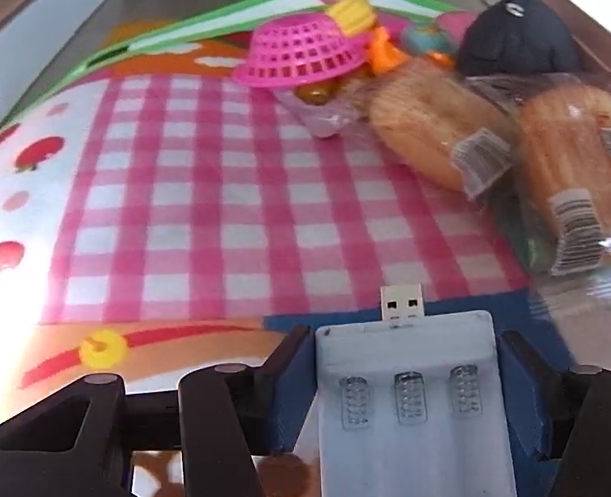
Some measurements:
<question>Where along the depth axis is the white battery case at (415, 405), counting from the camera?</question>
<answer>I'd say 13.0 centimeters.</answer>
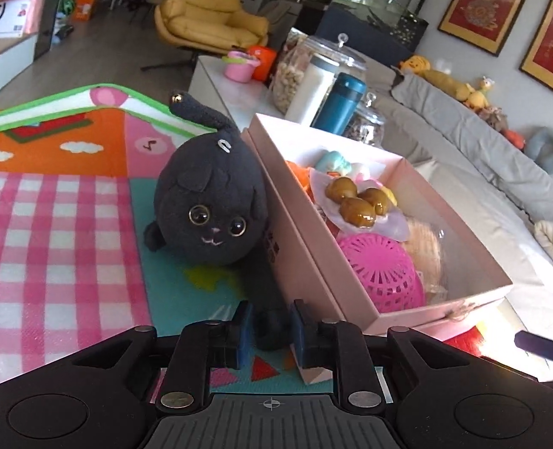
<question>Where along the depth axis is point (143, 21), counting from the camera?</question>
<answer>I'd say 316.9 centimeters.</answer>
